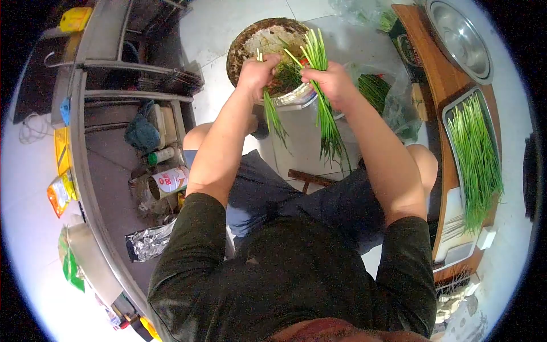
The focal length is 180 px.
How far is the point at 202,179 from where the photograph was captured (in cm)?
31.3

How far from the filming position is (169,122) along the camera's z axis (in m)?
0.827

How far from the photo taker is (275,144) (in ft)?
2.834

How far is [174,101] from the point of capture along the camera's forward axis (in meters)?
0.845

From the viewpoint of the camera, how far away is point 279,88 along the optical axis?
59.6 cm

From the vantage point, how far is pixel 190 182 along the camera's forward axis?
1.031 feet

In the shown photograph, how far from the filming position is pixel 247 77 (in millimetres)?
311

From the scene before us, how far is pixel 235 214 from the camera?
492 millimetres
